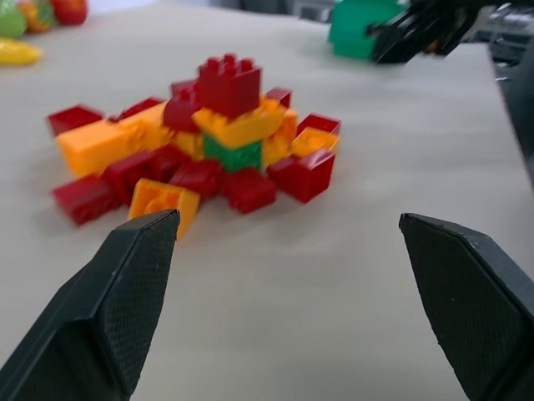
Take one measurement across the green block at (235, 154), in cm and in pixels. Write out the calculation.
True size ≈ 4.4 cm
Opposite edges: (204, 151), (261, 158)
Size in the image = √((261 - 204)² + (158 - 151)²) = 57 px
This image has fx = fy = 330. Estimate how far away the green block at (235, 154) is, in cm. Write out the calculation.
Depth = focal length × true size / size in the image = 330 × 4.4 / 57 = 25.5 cm
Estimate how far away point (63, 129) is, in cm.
27.3
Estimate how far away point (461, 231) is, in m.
0.078
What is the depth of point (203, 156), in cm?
26.0
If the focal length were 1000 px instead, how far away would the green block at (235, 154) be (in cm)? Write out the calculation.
Depth = focal length × true size / size in the image = 1000 × 4.4 / 57 = 77.2 cm
